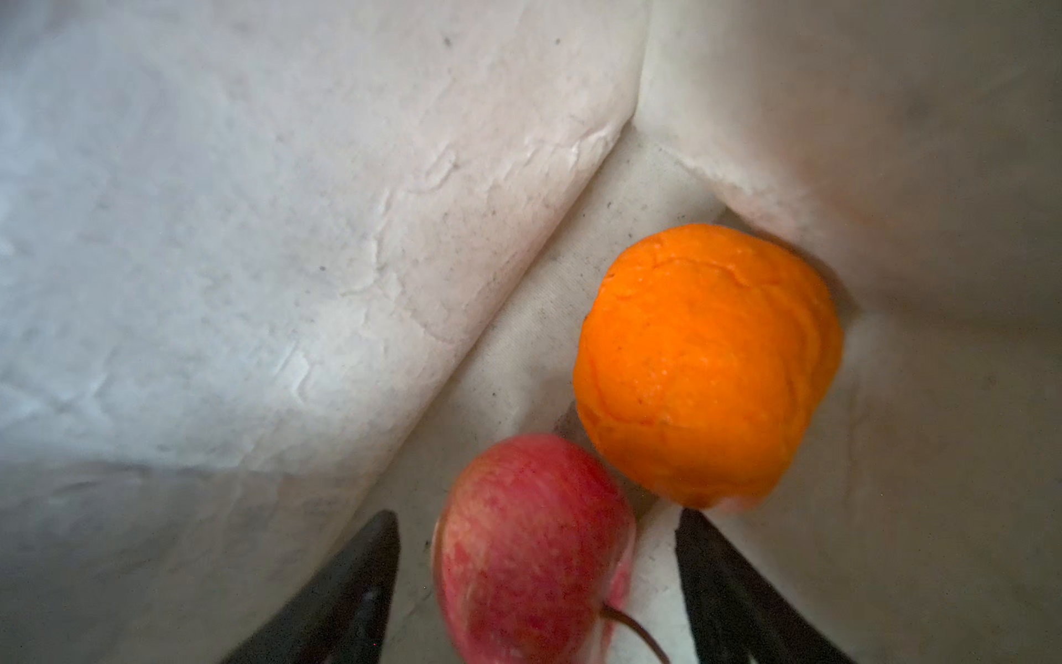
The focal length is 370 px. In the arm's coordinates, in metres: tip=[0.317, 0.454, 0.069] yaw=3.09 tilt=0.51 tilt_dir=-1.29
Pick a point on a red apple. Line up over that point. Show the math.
Red apple: at (534, 552)
Where the gripper would land: (532, 532)
Error right in the picture ≈ 0.002 m
Error up in the picture ≈ 0.001 m
Picture right, in the arm's axes = (cos(yaw), sin(yaw)) = (cos(3.09), sin(3.09)) = (-0.999, 0.052)
Picture up, in the arm's axes = (-sin(yaw), cos(yaw)) = (-0.052, -0.999)
Move = error right × picture right + error up × picture up = 0.002 × (-0.999, 0.052) + 0.001 × (-0.052, -0.999) = (-0.002, -0.001) m
Target = tip + move = (0.317, 0.454) + (-0.002, -0.001) = (0.315, 0.453) m
Length of the move = √((-0.002)² + (-0.001)²) = 0.002 m
Lined up before the move (within 0.02 m)? 0.002 < 0.02, so yes
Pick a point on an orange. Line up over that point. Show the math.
Orange: at (707, 362)
Where the gripper would land: (532, 532)
Error right in the picture ≈ 0.040 m
Error up in the picture ≈ 0.041 m
Picture right, in the arm's axes = (cos(yaw), sin(yaw)) = (cos(3.09), sin(3.09)) = (-0.999, 0.052)
Picture up, in the arm's axes = (-sin(yaw), cos(yaw)) = (-0.052, -0.999)
Move = error right × picture right + error up × picture up = 0.040 × (-0.999, 0.052) + 0.041 × (-0.052, -0.999) = (-0.042, -0.039) m
Target = tip + move = (0.317, 0.454) + (-0.042, -0.039) = (0.275, 0.415) m
Length of the move = √((-0.042)² + (-0.039)²) = 0.057 m
Lined up before the move (within 0.02 m)? 0.057 ≥ 0.02, so no
